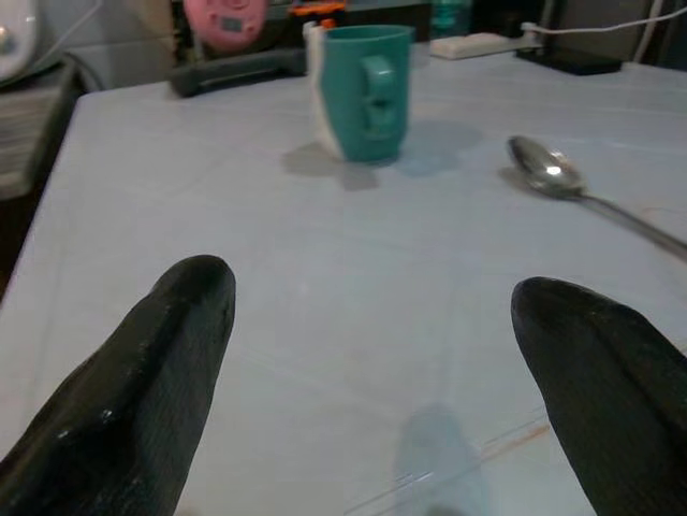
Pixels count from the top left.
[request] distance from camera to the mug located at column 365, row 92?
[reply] 29.6 cm.
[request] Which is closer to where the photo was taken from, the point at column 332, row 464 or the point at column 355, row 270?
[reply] I'd say the point at column 332, row 464.
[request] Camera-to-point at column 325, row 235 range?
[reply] The point at column 325, row 235 sits about 26.7 cm away.
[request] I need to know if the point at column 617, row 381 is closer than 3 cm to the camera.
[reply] No.
